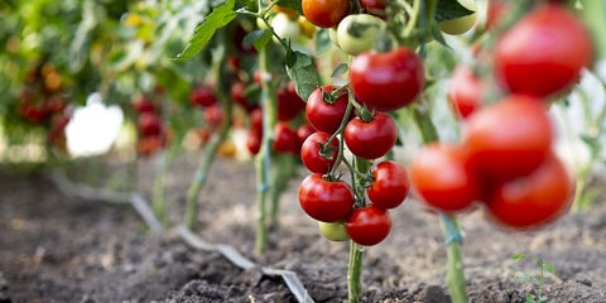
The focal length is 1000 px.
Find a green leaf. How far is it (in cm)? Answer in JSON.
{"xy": [303, 75], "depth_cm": 102.6}
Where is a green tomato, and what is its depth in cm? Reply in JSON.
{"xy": [359, 33], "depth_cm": 88.8}
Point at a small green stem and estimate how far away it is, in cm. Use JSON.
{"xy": [265, 148], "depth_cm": 137.2}
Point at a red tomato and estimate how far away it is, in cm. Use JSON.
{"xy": [543, 52], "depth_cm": 71.1}
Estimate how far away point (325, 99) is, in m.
0.949
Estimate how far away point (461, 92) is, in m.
0.770
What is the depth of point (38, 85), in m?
2.391
